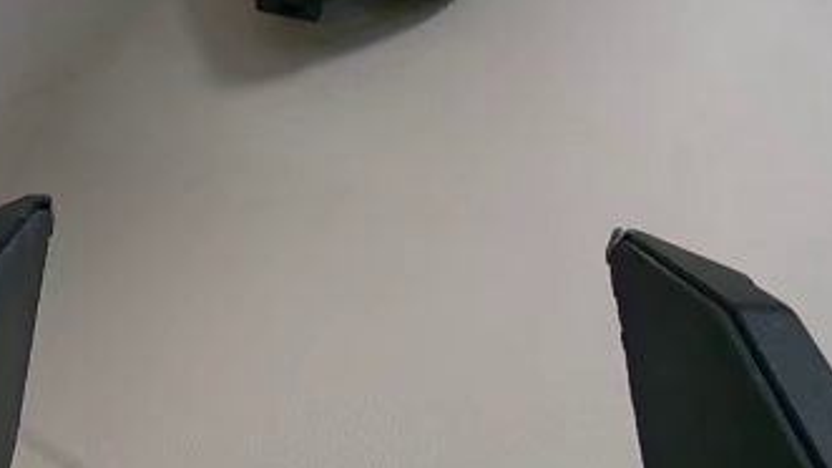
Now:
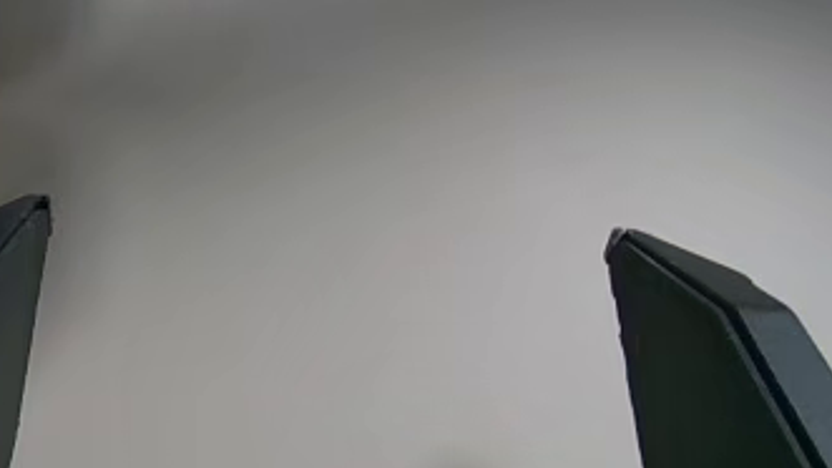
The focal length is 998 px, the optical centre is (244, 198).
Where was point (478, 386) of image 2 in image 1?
[531, 147]
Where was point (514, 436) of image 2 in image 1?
[565, 181]
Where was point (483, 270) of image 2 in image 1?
[521, 59]
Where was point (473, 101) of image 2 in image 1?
out of view
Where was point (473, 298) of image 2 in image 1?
[516, 81]
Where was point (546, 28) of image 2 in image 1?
out of view
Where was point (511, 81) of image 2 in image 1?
out of view
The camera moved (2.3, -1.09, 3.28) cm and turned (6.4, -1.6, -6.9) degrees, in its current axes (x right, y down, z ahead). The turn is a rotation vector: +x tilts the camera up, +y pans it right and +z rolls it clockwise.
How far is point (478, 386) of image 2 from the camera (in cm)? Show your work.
Match in image 1: (531, 147)
Lens distortion: small
With the camera's turn undone = (531, 147) rotated by (-6.4, 1.6, 6.9) degrees = (560, 295)
Disparity in y = 295 - 386 = -91 px
Pixels from centre = 295 - 198 = 97 px
Depth = (focal length × move down - pixels from centre × move ahead) / disparity = (998 × (-1.09) - 97 × 3.28) / (-91) = (-1087.82 - 318.16) / (-91) = -1405.98 / (-91) = 15.5 cm
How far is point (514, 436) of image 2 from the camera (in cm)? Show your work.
Match in image 1: (565, 181)
Lens distortion: small
With the camera's turn undone = (565, 181) rotated by (-6.4, 1.6, 6.9) degrees = (591, 334)
Disparity in y = 334 - 436 = -102 px
Pixels from centre = 334 - 198 = 136 px
Depth = (focal length × move down - pixels from centre × move ahead) / disparity = (998 × (-1.09) - 136 × 3.28) / (-102) = (-1087.82 - 446.08) / (-102) = -1533.9 / (-102) = 15.0 cm
